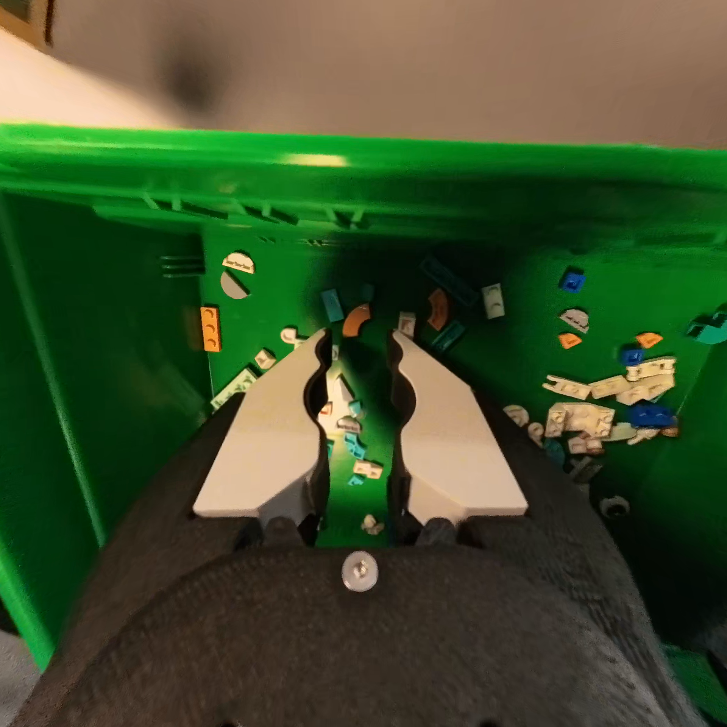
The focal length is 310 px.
Q: Work out how far pixel 366,290 is from the camera's viewpoint. I need it in mm.
A: About 150mm.
Q: How far away from the viewer does pixel 313,119 sit? I need it in mm.
A: About 133mm from the camera.
Q: Please report the distance between the lens and pixel 133,457. I need it in mm.
A: Maybe 130mm.
Q: If you stretched a string from pixel 507,119 straight to pixel 630,468, how long would it be? I need it in mm.
A: Looks like 194mm.
Q: Distance of pixel 248,379 from camera < 400mm?
A: yes
Q: Camera-to-pixel 507,119 range? I need it in mm.
A: I'd say 129mm.
